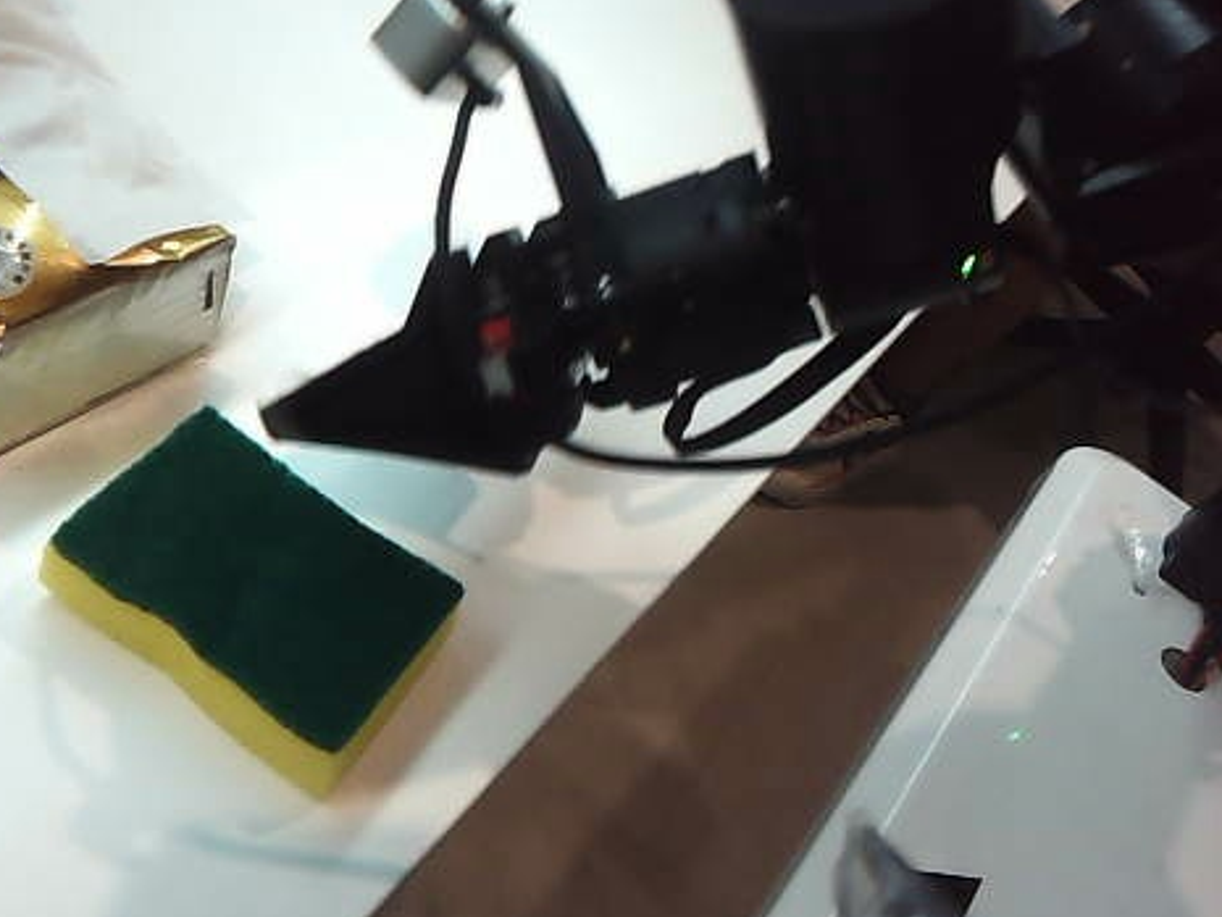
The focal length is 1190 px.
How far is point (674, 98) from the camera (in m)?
0.638
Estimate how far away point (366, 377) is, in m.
0.322
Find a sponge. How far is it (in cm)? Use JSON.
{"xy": [285, 613], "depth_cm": 34.1}
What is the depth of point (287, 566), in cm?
35.2
